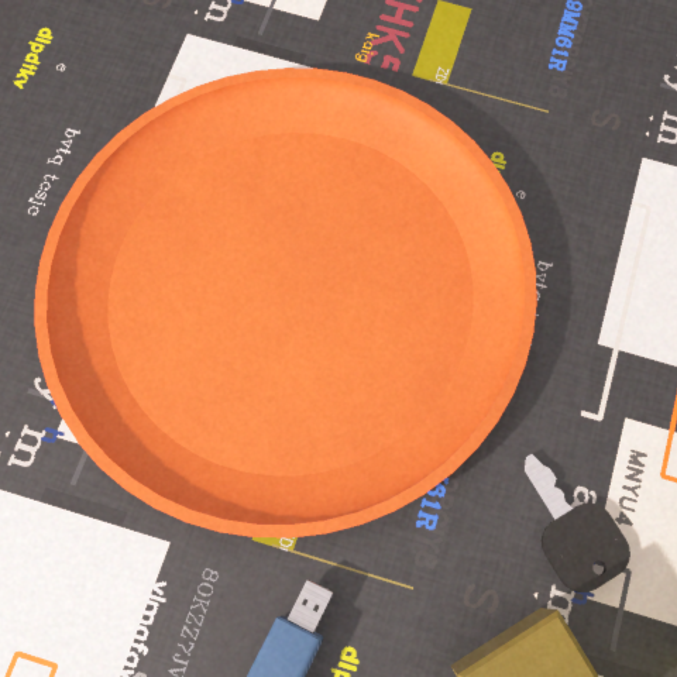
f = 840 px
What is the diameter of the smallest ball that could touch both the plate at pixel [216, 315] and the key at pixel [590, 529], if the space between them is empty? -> ~15 millimetres
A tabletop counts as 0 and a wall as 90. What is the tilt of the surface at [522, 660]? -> ~0°
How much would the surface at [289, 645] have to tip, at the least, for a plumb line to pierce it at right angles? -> ~0°
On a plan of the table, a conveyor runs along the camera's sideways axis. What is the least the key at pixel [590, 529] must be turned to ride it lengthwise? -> ~61°
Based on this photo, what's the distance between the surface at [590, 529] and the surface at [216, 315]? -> ~131 millimetres
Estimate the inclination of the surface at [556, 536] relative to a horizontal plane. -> ~0°
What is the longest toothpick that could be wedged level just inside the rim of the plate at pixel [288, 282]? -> ~145 millimetres
